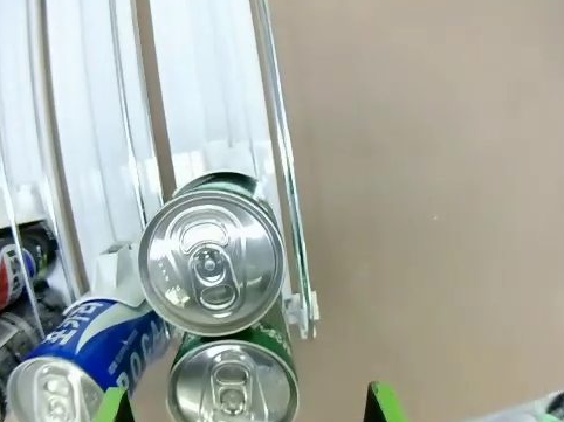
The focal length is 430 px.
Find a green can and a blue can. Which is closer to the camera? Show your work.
Green can: at (233, 399), depth ≈ 15.6 cm
Blue can: at (107, 343), depth ≈ 18.3 cm
Comparison: 15.6 < 18.3
Closer: green can
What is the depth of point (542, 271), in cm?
29.5
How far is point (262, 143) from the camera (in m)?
0.265
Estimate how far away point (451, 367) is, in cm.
31.4
